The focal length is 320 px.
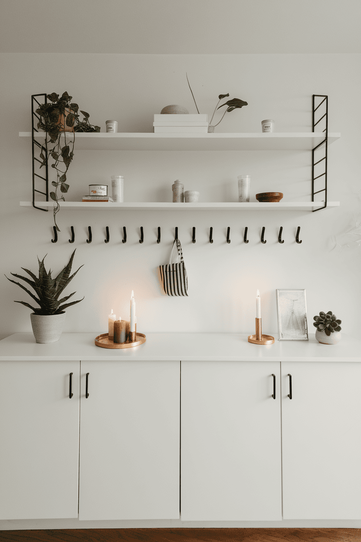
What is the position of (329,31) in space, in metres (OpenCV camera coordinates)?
(0.85, -1.36, 1.80)

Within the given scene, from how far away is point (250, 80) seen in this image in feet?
6.53

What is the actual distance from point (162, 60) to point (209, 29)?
35 cm

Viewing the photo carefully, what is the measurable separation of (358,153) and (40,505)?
8.74 ft

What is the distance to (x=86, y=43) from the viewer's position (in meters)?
1.89

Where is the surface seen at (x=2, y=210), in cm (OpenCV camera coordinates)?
(-113, -38, 200)

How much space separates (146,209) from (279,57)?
1.27 meters

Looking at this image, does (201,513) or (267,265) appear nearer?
(201,513)

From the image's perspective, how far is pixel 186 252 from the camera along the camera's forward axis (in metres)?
2.03

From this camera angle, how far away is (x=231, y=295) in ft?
6.68

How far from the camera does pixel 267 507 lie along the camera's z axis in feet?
5.11

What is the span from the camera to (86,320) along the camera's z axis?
203cm

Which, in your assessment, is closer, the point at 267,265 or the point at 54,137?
the point at 54,137

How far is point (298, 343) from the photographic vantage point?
1.79 metres

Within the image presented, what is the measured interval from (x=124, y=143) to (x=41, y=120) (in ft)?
1.49

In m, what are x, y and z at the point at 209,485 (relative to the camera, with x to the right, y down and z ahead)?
(0.14, 1.06, 1.56)

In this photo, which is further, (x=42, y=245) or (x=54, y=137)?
(x=42, y=245)

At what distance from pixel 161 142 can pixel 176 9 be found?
0.64 metres

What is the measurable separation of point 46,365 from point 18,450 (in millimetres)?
435

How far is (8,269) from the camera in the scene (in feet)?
6.61

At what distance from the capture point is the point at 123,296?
80.0 inches
